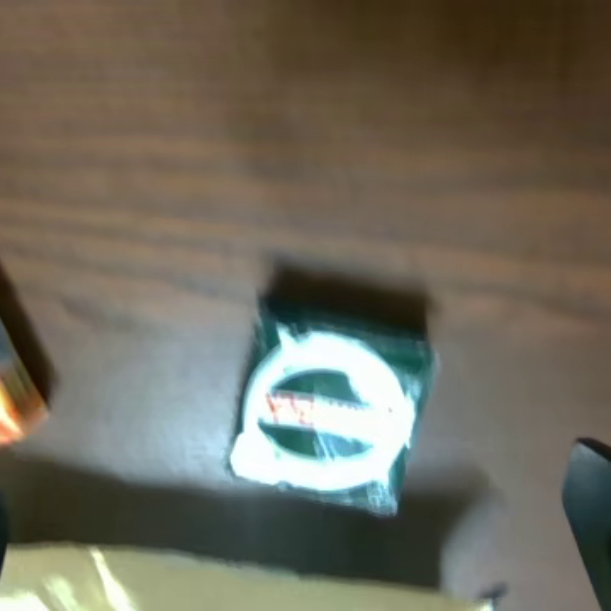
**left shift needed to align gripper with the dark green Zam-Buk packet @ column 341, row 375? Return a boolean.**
False

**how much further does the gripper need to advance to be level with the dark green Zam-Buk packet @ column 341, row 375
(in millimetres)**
Along the gripper's pointing direction, the dark green Zam-Buk packet @ column 341, row 375 lies ahead of the fingertips by 83 millimetres.

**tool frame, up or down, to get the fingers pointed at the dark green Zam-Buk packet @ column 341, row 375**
For pointing at the dark green Zam-Buk packet @ column 341, row 375, the required vertical shift in the gripper frame is down.

